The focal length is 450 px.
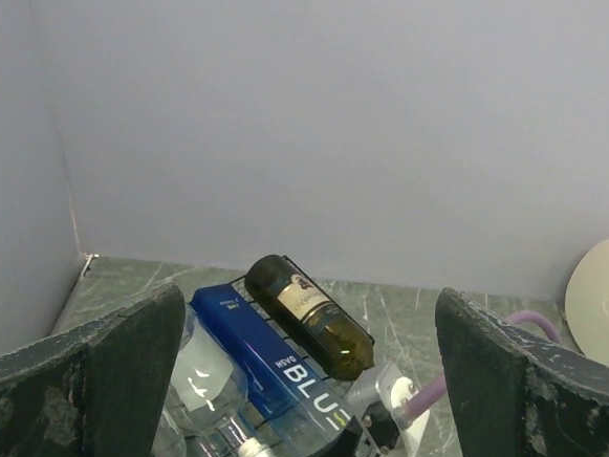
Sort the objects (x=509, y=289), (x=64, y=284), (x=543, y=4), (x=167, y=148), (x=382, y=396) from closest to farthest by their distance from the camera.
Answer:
1. (x=382, y=396)
2. (x=543, y=4)
3. (x=167, y=148)
4. (x=64, y=284)
5. (x=509, y=289)

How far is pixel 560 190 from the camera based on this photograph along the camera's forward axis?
0.78 meters

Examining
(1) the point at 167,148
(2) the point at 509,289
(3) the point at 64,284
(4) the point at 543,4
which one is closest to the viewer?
(4) the point at 543,4

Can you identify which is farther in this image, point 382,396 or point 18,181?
point 18,181

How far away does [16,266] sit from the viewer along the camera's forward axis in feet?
2.06

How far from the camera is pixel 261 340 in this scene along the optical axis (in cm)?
56.2

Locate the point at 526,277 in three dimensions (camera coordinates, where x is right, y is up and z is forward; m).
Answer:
(0.461, -0.101, 0.911)

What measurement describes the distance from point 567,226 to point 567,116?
23.6 cm

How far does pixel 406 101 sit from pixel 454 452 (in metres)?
0.53

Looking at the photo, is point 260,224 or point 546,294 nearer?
point 260,224

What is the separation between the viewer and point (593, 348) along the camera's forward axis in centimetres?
80.8

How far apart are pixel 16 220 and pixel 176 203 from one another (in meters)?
0.24

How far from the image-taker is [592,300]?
819 mm

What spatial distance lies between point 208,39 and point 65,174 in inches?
13.22

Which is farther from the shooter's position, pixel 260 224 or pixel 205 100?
pixel 260 224

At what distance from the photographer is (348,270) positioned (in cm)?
89.6

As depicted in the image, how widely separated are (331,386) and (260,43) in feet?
1.54

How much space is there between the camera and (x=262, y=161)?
74.7 cm

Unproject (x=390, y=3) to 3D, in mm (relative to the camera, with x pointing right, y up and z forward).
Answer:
(114, 298, 597)

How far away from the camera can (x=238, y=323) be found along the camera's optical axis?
1.886 ft

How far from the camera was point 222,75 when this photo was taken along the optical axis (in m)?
0.66

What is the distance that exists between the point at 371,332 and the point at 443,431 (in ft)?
0.67

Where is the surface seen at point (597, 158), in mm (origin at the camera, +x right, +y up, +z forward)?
(499, 119, 740)
